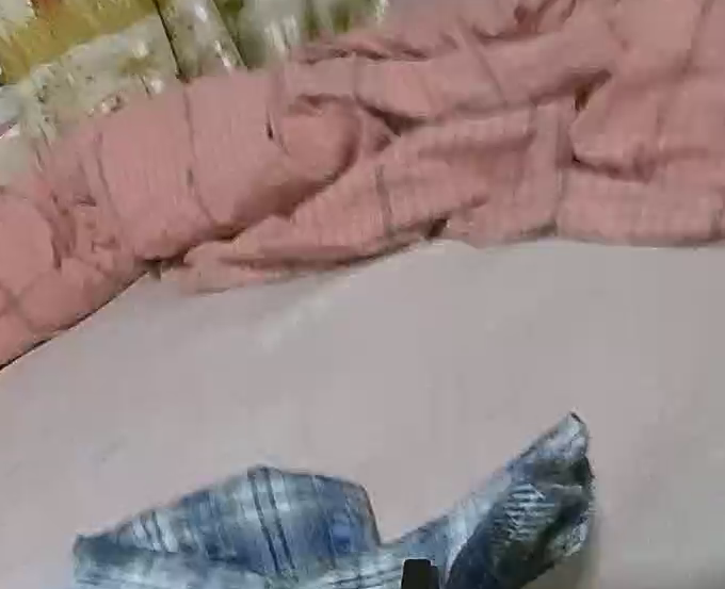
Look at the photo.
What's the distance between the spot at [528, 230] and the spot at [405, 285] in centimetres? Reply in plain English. The distance is about 9.6 centimeters.
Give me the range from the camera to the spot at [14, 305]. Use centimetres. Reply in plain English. Depth: 71.1 centimeters.
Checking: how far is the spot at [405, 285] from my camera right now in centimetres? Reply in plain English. The spot at [405, 285] sits about 46.2 centimeters away.
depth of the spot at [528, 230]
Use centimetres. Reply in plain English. About 45.7 centimeters from the camera.
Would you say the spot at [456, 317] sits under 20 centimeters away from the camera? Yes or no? no
